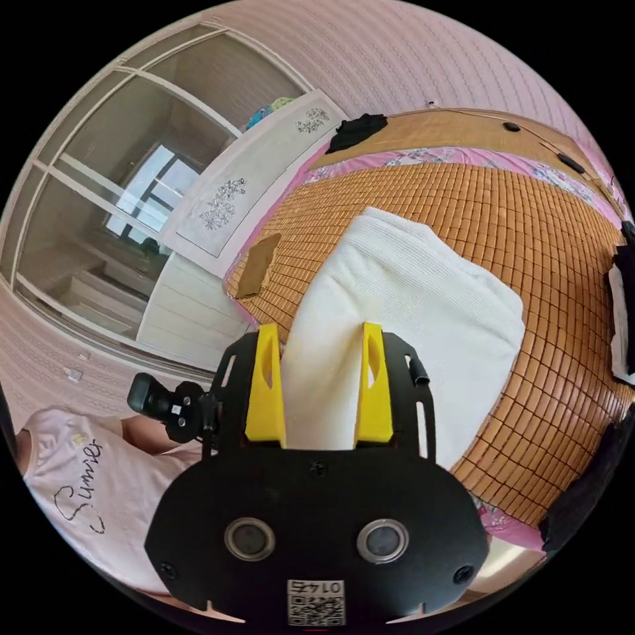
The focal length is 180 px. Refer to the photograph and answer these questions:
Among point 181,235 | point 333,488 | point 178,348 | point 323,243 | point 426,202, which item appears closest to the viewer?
point 333,488

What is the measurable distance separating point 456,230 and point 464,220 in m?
0.05

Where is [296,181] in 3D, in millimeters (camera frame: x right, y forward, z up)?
(-185, 1196, 1136)

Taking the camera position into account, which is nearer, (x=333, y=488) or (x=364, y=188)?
(x=333, y=488)

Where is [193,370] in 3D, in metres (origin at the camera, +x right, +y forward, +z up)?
(-1.448, 1.792, -0.524)

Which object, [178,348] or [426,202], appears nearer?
[426,202]

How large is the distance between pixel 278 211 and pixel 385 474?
1391mm

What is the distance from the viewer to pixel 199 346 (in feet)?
5.39

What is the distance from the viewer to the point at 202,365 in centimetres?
176.3

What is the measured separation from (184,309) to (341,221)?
4.999 feet

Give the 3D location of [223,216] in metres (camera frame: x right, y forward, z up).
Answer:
(-0.708, 1.113, 0.798)

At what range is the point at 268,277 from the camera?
30.43 inches

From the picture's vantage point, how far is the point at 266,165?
1.08 metres

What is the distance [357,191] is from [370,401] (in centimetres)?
87.7

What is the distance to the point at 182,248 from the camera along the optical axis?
1064 millimetres

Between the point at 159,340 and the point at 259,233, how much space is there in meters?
1.36

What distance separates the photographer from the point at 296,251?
72.3 cm

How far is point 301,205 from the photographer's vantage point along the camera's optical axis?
93.7cm

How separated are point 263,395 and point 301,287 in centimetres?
56.5

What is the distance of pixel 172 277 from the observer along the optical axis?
120.9cm

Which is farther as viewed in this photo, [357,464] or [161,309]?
[161,309]

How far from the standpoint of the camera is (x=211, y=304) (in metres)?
1.54

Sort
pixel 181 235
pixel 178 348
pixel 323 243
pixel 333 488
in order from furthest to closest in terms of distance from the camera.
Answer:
pixel 178 348, pixel 181 235, pixel 323 243, pixel 333 488
